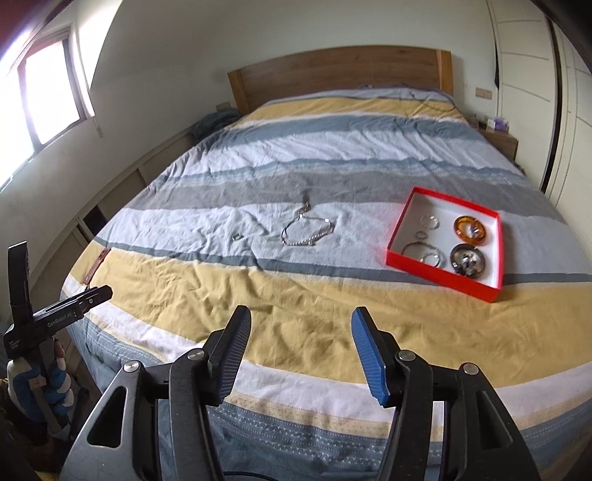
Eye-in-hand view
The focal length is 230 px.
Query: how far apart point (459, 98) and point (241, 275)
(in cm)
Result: 207.4 cm
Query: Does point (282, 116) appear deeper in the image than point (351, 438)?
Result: yes
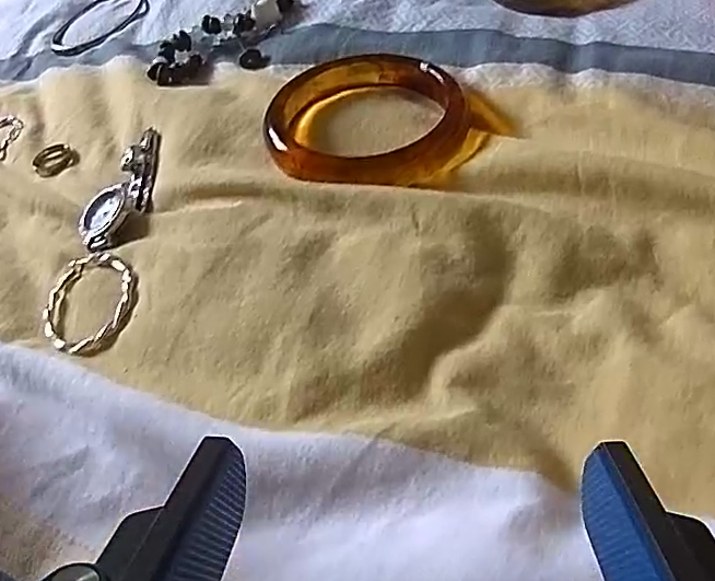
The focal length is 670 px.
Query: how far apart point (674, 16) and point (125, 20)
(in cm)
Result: 30.9 cm
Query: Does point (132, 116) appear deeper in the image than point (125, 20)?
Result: no
